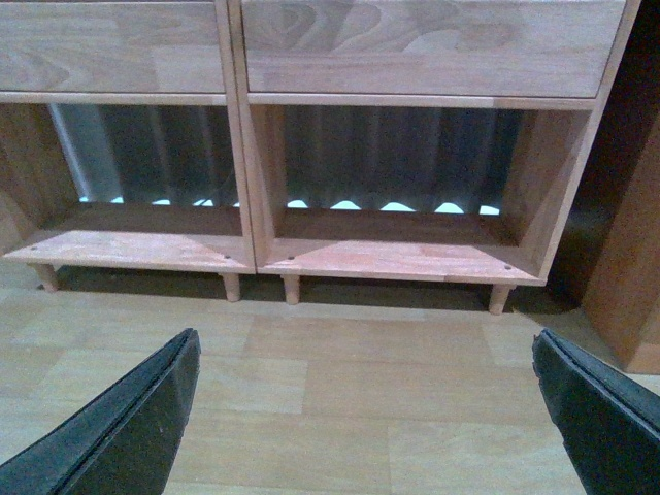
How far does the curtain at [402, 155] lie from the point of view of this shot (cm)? 103.2
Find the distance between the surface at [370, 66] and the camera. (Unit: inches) 25.4
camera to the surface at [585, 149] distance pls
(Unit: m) 0.691
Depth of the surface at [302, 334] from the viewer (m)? 0.859
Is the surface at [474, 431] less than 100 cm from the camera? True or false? True.
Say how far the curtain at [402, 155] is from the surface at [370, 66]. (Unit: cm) 40.7
